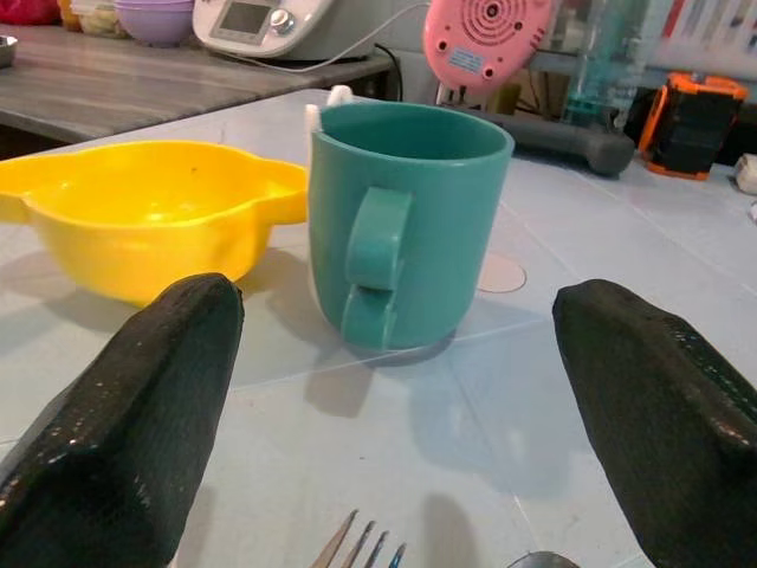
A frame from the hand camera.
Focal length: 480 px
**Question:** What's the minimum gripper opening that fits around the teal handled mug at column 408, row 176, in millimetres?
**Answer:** My estimate is 71 mm.

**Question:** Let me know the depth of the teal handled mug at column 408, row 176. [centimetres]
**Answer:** Estimated at 15.3 cm.

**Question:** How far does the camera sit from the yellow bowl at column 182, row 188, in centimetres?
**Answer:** The depth is 26.7 cm.

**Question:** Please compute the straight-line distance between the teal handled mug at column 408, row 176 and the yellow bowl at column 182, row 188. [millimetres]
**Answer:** My estimate is 165 mm.

